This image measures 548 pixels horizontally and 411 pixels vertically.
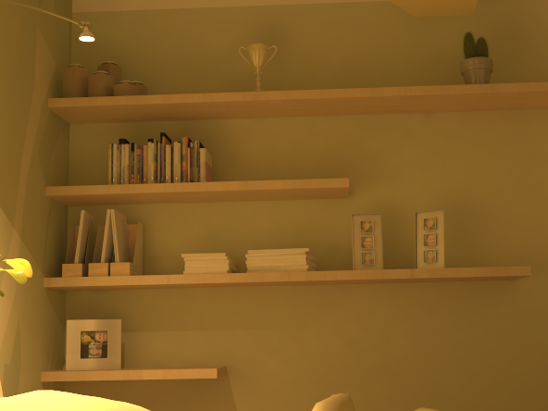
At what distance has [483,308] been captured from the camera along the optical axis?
3.70 metres

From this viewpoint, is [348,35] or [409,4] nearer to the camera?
[409,4]

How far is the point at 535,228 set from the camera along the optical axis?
12.3 ft

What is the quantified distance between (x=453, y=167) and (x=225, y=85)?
45.4 inches

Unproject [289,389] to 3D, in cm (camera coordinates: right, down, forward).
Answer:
(7, 83, 372)

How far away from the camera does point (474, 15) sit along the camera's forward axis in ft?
12.9

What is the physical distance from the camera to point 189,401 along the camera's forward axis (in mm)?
3743

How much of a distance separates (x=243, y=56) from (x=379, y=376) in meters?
1.65

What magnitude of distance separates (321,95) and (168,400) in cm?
154

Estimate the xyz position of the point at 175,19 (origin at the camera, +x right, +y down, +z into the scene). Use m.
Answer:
(-0.48, -0.91, 4.04)

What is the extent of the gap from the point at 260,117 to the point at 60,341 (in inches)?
54.5

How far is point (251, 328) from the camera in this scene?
3773 mm

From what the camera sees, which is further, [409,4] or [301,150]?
[301,150]

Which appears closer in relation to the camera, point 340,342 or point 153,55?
point 340,342

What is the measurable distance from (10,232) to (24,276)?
1645mm

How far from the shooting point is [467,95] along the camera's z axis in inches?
142

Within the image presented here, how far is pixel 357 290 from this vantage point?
3.76 m

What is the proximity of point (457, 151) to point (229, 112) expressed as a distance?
108cm

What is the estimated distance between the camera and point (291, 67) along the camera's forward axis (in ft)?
13.0

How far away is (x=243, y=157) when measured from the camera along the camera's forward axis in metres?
3.90

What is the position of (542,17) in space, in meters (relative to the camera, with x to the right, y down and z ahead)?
(1.29, -0.90, 3.89)
